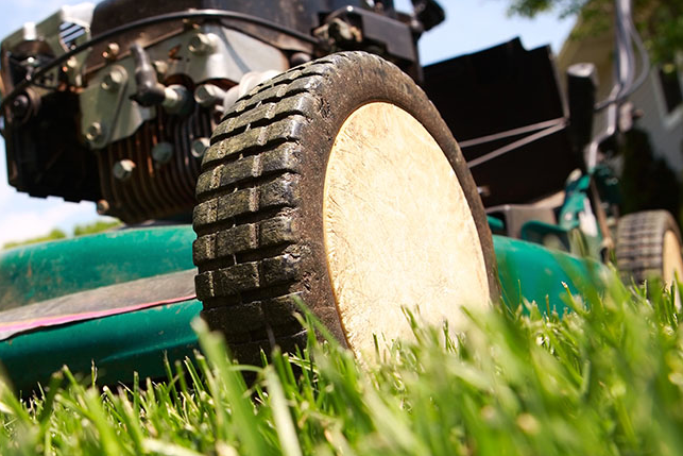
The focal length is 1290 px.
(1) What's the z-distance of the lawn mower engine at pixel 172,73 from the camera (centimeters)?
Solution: Roughly 110 centimeters.
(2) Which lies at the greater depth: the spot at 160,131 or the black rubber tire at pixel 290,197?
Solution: The spot at 160,131.
